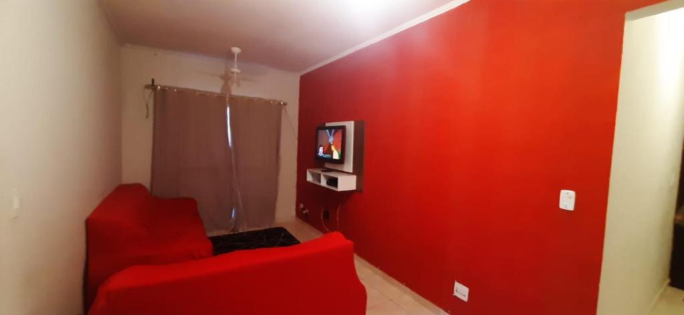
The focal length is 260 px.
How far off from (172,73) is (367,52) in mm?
2526

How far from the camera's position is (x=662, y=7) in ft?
3.65

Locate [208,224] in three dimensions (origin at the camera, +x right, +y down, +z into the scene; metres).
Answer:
(-1.83, 0.92, 3.55)

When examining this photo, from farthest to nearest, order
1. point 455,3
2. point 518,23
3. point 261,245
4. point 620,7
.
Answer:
point 261,245 > point 455,3 > point 518,23 > point 620,7

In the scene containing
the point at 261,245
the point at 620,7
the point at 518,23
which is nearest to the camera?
the point at 620,7

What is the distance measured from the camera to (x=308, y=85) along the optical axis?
152 inches

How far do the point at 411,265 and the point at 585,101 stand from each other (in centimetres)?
165

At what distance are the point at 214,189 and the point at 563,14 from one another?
12.6 ft

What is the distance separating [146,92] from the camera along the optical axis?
3.22 m

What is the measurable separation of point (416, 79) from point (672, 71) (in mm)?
1643

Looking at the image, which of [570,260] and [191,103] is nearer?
[570,260]

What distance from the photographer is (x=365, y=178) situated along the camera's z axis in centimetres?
273

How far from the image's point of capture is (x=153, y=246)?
1909mm

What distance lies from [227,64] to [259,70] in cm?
43

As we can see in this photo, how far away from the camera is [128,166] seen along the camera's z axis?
3.18m

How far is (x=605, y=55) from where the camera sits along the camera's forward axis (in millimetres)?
1233

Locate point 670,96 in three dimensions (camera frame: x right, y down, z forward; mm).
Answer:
(2243, -418, 1771)

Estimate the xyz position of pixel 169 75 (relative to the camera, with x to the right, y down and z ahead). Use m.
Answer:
(-2.21, -1.06, 3.32)

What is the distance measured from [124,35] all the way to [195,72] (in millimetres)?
779

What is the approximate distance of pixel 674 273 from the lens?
251 cm

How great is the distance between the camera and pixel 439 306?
79.1 inches

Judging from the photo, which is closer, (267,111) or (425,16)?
(425,16)
